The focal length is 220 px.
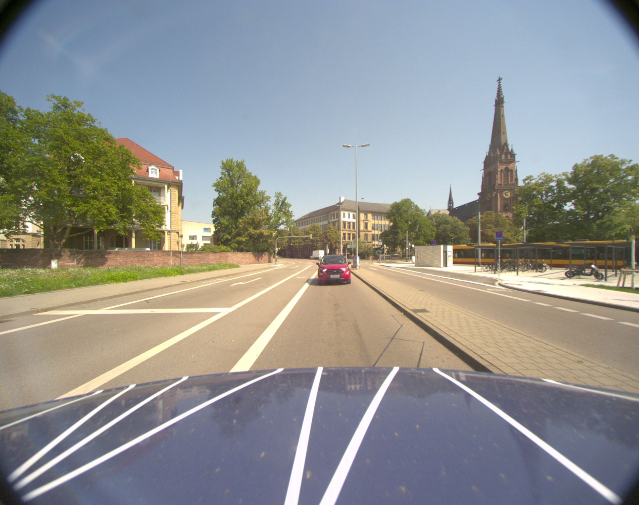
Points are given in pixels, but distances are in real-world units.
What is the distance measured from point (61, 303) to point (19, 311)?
1209 mm

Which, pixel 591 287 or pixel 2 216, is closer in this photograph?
pixel 591 287

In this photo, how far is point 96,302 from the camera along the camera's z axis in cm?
874

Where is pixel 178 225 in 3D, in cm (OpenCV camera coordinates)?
(-2710, -550, 4266)

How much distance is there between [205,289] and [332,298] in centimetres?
756

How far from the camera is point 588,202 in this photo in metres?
41.7

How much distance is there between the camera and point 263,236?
43950 mm

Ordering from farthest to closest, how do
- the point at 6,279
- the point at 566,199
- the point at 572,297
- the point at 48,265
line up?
the point at 566,199, the point at 48,265, the point at 6,279, the point at 572,297

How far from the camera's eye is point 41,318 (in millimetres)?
6924

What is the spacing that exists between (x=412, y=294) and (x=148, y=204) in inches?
1353

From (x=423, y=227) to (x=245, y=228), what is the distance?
56.9 meters

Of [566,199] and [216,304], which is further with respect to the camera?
[566,199]

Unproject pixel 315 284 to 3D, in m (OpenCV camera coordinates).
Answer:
(-0.29, 1.72, 13.20)

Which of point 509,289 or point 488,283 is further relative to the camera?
point 488,283

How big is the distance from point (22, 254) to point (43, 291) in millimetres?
24856

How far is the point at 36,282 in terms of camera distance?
11.1 meters

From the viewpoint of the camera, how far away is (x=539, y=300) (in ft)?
27.8

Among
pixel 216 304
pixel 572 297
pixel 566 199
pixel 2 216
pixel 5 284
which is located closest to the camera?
pixel 216 304

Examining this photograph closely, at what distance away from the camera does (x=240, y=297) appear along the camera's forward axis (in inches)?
378

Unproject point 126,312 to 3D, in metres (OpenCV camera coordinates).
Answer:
(-6.48, 1.91, 7.47)

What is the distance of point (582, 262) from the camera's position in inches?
1011

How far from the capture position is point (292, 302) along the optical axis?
819 cm

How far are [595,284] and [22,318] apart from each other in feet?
88.9
